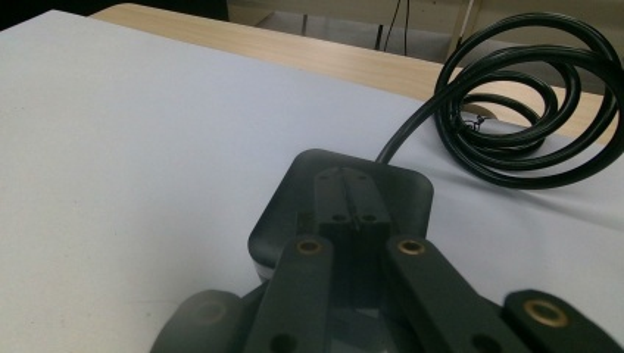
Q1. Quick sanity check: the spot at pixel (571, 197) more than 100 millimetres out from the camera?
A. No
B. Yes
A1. B.

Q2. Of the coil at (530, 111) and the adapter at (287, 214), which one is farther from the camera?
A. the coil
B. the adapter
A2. A.

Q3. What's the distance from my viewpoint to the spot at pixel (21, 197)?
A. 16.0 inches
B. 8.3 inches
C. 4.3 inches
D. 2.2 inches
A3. B.

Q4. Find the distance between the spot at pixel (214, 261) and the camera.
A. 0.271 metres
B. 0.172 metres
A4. B.

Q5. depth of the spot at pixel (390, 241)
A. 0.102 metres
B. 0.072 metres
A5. B.

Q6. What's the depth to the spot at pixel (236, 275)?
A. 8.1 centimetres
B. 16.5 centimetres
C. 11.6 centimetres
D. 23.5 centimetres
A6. B.

